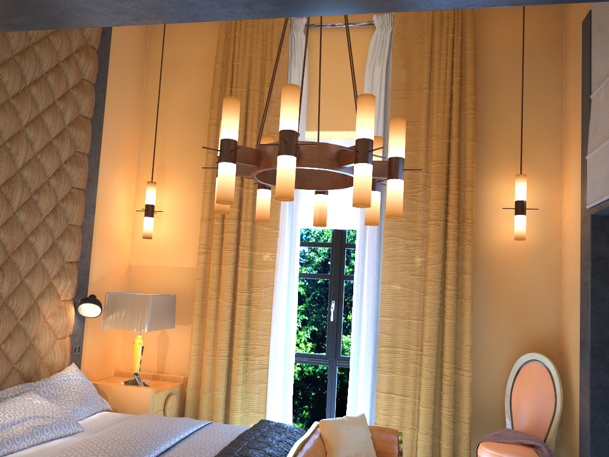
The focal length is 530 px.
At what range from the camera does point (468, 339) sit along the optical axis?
4244 mm

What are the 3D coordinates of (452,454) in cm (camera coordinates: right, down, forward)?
(117, 170, 418)

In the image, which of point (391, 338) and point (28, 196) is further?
point (391, 338)

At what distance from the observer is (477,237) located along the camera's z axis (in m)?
4.51

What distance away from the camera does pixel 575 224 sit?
4034 mm

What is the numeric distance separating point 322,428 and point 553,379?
6.08 ft

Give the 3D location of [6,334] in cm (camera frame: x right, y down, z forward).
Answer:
(-196, 62, 347)

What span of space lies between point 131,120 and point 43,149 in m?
1.40

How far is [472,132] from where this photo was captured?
4404 millimetres

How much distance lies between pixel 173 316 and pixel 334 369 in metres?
1.54

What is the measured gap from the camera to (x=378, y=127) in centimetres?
464

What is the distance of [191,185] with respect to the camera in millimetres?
5073

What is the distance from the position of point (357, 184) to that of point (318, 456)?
1.76 metres

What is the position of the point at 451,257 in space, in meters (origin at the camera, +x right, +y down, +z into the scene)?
(1.20, 0.15, 4.32)

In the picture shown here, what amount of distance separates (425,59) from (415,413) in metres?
3.00

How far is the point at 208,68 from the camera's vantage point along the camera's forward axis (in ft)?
16.9

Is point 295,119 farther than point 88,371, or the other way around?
point 88,371

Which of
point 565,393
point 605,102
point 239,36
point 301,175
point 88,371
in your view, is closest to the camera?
point 301,175

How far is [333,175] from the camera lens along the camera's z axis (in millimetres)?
3133

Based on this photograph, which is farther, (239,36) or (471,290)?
(239,36)

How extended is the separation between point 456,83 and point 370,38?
95 cm

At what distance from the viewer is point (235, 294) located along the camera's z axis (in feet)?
15.5

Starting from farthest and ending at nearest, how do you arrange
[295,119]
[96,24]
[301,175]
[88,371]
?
[88,371] → [301,175] → [295,119] → [96,24]
